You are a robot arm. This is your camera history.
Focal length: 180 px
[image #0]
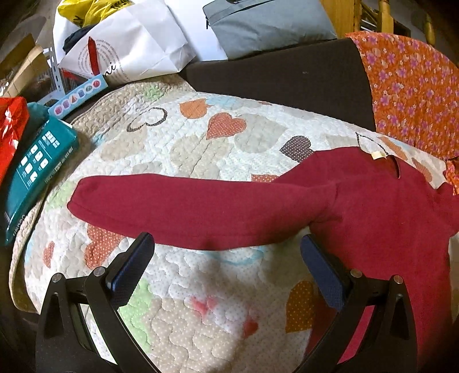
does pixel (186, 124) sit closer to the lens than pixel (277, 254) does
no
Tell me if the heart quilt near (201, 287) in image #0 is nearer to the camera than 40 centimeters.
yes
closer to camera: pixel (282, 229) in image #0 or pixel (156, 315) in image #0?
pixel (156, 315) in image #0
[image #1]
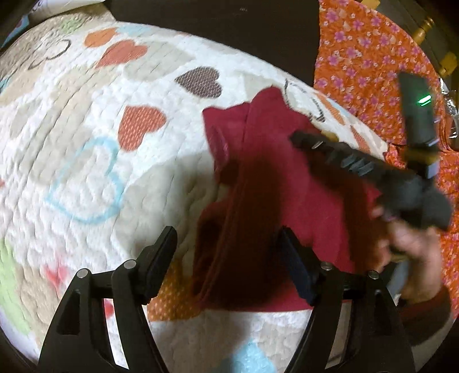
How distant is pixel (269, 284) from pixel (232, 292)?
3.0 centimeters
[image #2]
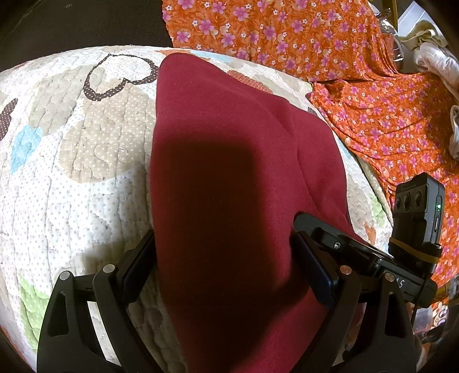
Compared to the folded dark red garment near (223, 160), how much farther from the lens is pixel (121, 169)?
2.0 centimeters
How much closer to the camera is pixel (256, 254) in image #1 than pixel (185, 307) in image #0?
3.0 centimeters
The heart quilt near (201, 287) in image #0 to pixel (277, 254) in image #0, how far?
9.6 centimeters
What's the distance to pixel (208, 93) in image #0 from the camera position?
52.5 centimeters
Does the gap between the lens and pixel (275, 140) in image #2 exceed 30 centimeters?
no
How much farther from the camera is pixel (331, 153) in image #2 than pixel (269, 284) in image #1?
3.8 centimeters
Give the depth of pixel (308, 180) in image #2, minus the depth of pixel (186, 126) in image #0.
-21.9 centimeters
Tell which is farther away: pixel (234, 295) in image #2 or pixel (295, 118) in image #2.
pixel (295, 118) in image #2
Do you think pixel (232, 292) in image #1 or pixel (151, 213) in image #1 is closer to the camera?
pixel (232, 292) in image #1
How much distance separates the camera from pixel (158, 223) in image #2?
8.6 centimeters
